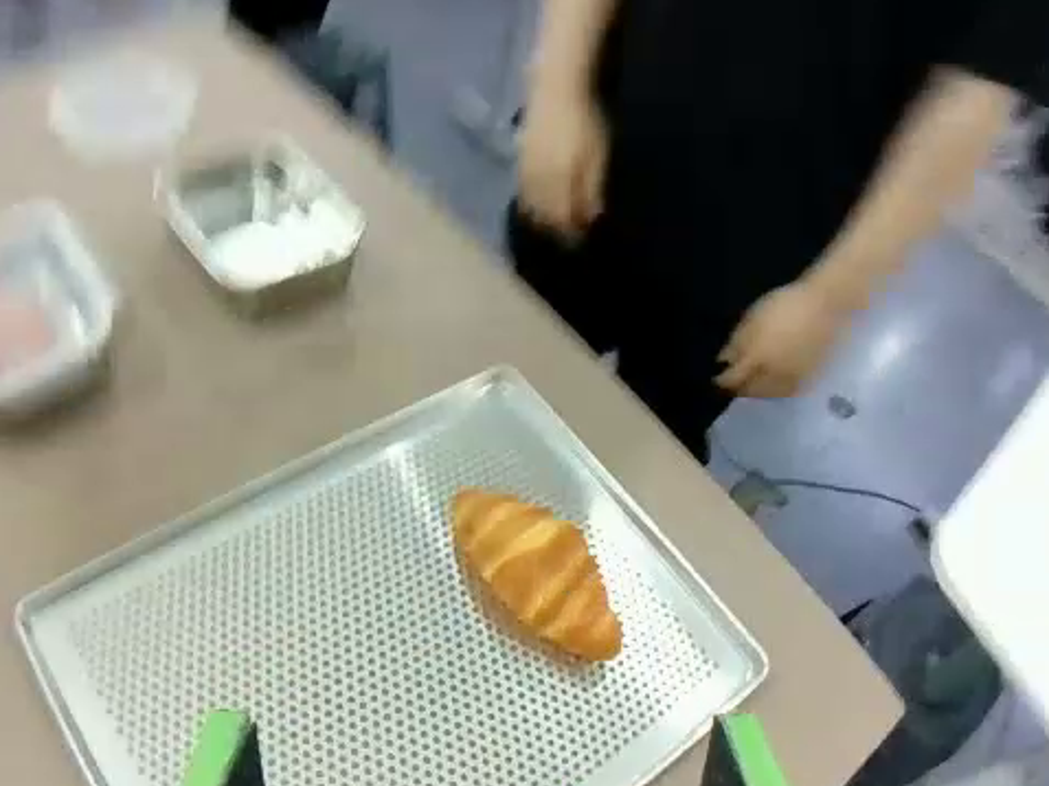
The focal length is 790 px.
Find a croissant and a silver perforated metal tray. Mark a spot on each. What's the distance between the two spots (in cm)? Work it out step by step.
Croissant: pixel (523, 552), depth ~ 48.6 cm
Silver perforated metal tray: pixel (442, 758), depth ~ 45.6 cm
Gap across the image ~ 13.1 cm
Depth gap = 48.6 - 45.6 = 3.0 cm
Total distance = sqrt(gap across the image**2 + depth gap**2) = sqrt(13.1**2 + 3.0**2) = 13.4 cm
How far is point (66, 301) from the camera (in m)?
0.586
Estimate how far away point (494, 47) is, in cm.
278.0
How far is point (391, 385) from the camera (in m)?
0.602
